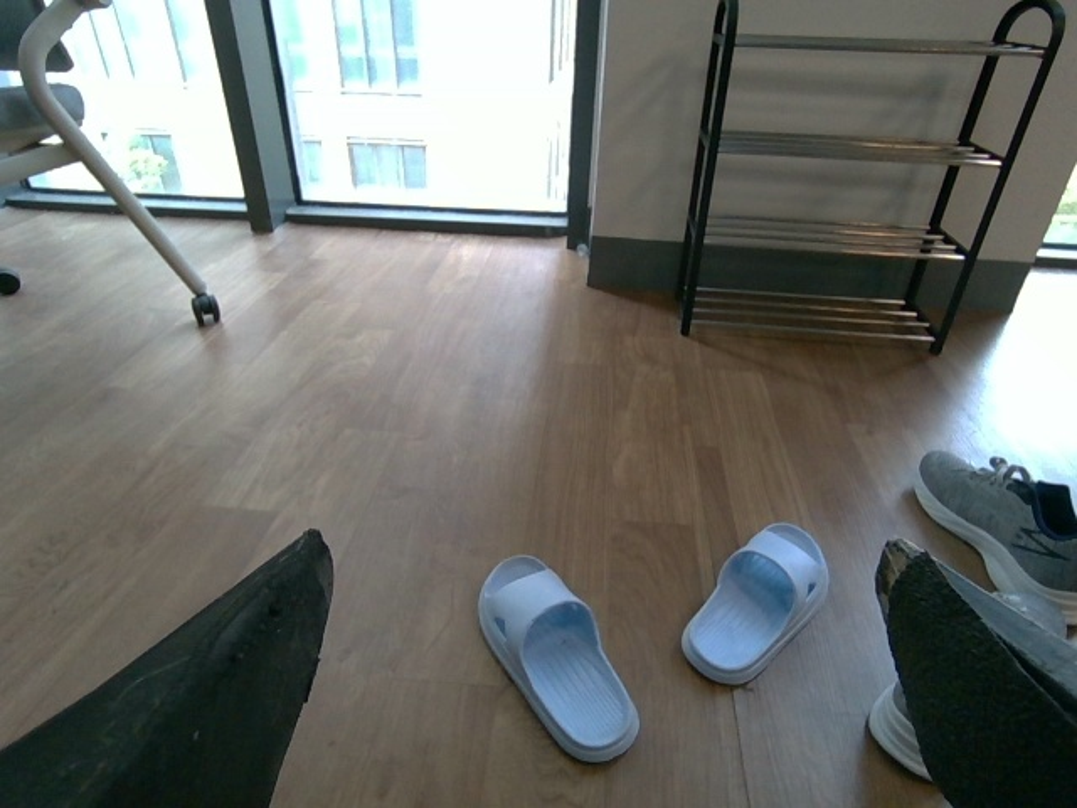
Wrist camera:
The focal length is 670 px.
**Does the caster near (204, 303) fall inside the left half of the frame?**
yes

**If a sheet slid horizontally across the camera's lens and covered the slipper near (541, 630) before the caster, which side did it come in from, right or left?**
right

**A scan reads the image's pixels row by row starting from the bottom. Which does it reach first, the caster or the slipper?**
the slipper

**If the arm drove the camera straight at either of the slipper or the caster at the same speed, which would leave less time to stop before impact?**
the slipper

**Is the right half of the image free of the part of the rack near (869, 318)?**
no

